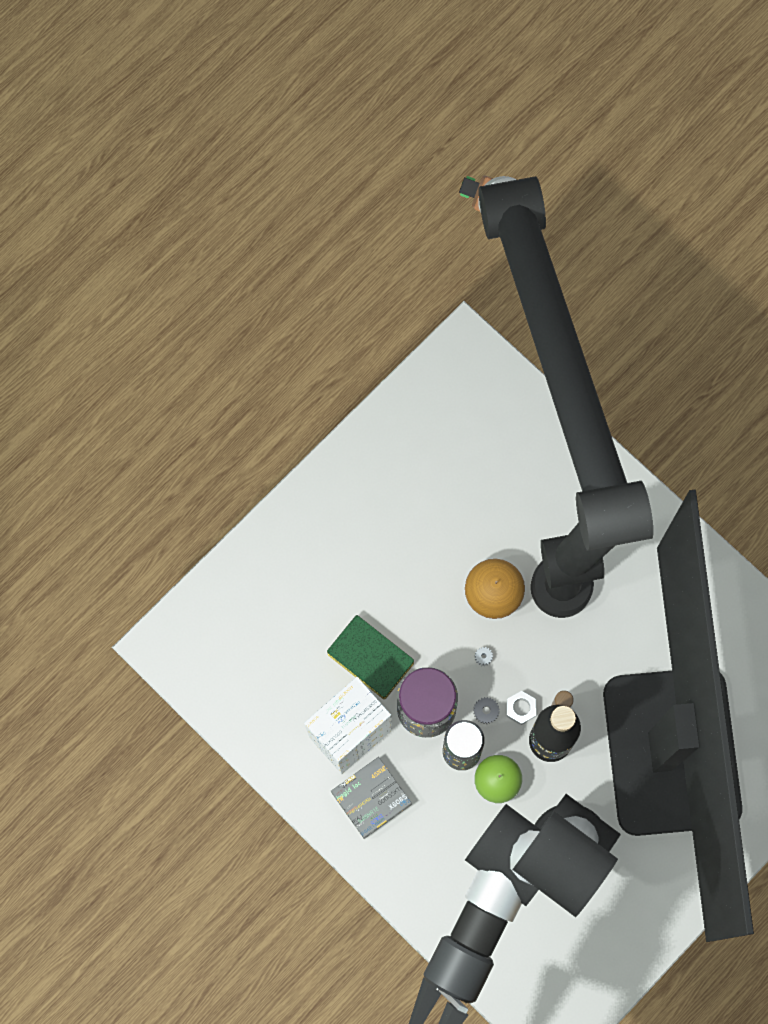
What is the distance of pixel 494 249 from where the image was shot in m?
3.601

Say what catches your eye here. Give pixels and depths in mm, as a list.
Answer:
- nut (525, 698): 2776 mm

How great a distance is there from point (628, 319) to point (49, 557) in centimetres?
109.1

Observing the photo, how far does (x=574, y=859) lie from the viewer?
2.242 meters

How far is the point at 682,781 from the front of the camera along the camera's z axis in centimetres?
275.8

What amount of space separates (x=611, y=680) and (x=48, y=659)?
3.590 feet

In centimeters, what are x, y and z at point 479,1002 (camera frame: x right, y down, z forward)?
(12.7, 65.4, 270.2)

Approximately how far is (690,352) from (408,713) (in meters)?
1.157

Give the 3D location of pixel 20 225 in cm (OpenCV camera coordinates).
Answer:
(-64.9, -51.2, 362.1)

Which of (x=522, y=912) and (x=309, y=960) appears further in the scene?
(x=309, y=960)

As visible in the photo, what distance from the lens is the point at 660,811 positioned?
9.018 feet

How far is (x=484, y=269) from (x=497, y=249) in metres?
0.044

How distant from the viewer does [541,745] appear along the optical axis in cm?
266.1

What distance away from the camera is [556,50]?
3.689 metres

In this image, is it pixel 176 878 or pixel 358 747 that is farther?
pixel 176 878

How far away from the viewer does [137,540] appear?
11.432 feet

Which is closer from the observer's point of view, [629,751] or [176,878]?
[629,751]

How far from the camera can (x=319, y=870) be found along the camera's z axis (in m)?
3.351
